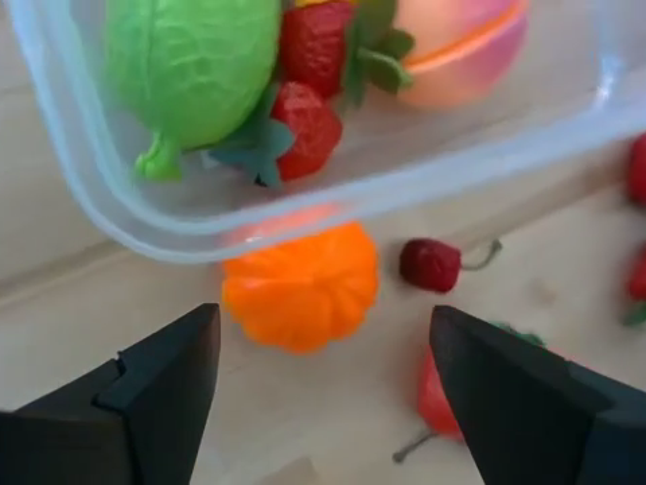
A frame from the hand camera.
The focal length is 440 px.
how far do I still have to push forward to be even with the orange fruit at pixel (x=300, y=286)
2.0 centimeters
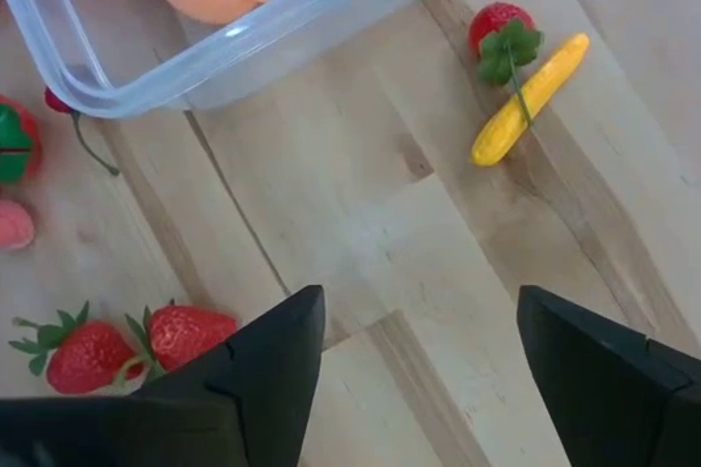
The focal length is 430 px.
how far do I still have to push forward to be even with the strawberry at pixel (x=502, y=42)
8.7 centimeters
